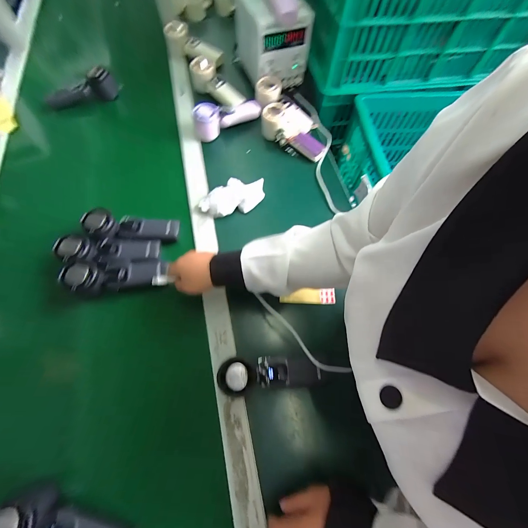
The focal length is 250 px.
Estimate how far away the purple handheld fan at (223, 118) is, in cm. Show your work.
Edge pixels: (196, 135), (258, 103)
Physical span ≈ 16.5 cm
Apparent span = √((258 - 196)² + (135 - 103)²) = 70 px
Depth = focal length · physical span / apparent span = 250 · 16.5 / 70 = 58.9 cm
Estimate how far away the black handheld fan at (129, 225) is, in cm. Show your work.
Edge pixels: (80, 219), (178, 235)
Physical span ≈ 18.6 cm
Apparent span = √((178 - 80)² + (235 - 219)²) = 99 px
Depth = focal length · physical span / apparent span = 250 · 18.6 / 99 = 47.0 cm
